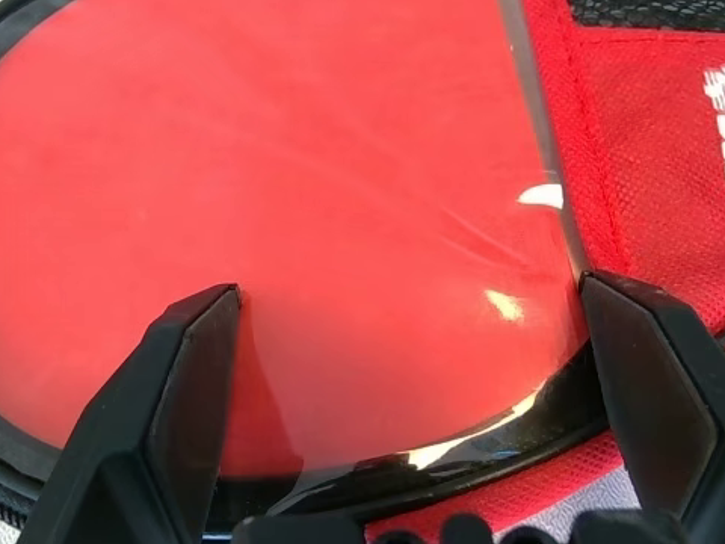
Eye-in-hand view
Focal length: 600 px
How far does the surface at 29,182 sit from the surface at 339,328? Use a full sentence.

The Euclidean distance from the surface at 339,328 to the surface at 29,182 measures 82 mm.

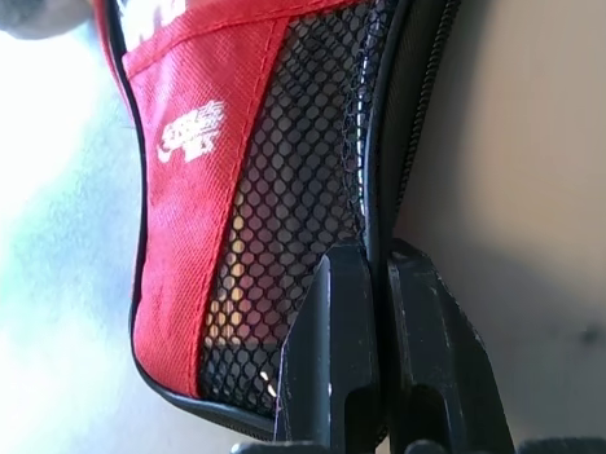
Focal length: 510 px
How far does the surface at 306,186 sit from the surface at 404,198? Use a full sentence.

The Euclidean distance from the surface at 404,198 to the surface at 306,186 measures 26 mm.

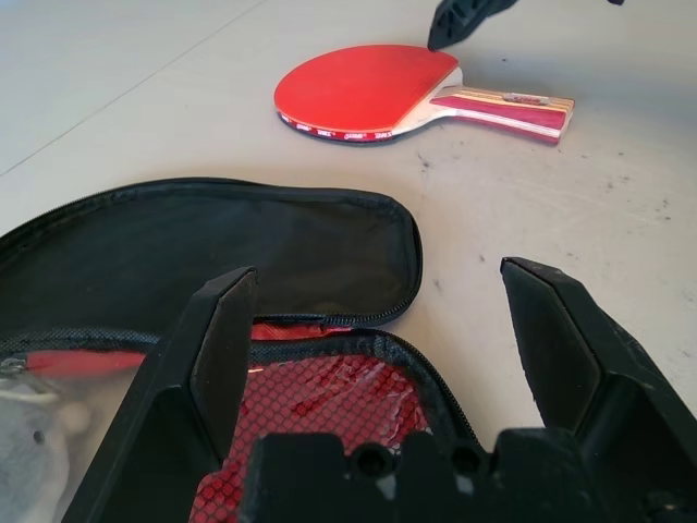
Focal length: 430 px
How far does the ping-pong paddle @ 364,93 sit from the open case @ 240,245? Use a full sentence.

The Euclidean distance from the open case @ 240,245 to the ping-pong paddle @ 364,93 measures 172 mm.

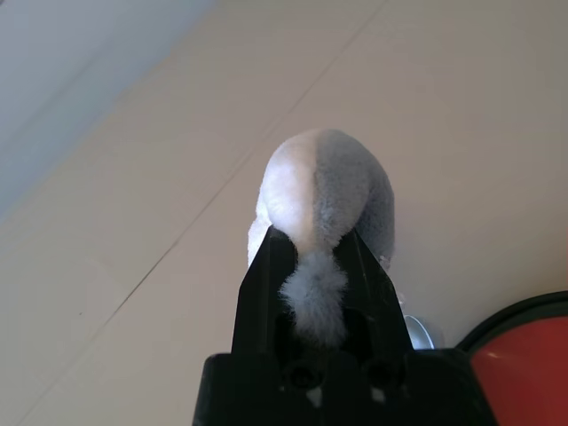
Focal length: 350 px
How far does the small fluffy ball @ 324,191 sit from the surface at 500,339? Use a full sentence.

The Euclidean distance from the surface at 500,339 to the small fluffy ball @ 324,191 measures 137 mm.

